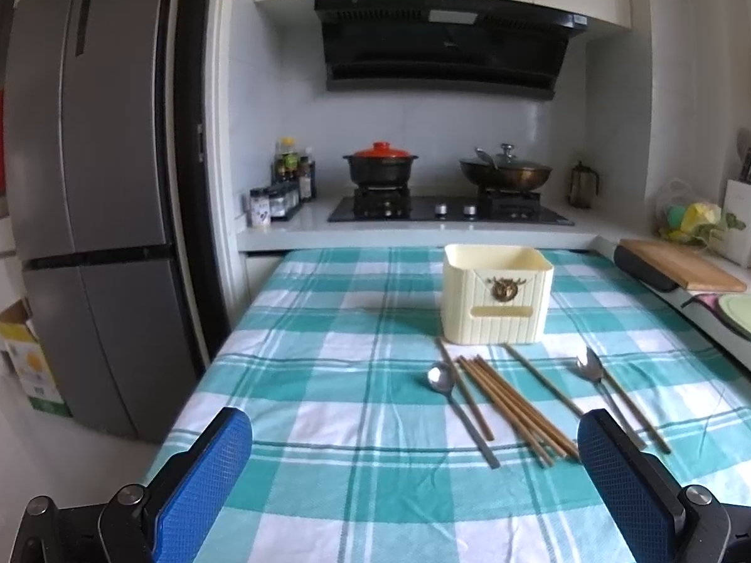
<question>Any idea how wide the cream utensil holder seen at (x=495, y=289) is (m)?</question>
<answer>0.164 m</answer>
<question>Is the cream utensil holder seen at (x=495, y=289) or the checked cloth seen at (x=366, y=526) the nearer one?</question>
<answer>the checked cloth</answer>
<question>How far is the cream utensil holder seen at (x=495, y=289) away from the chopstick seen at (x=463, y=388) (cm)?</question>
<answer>15.5 cm</answer>
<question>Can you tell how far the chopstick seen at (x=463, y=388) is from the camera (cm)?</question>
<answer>49.2 cm</answer>
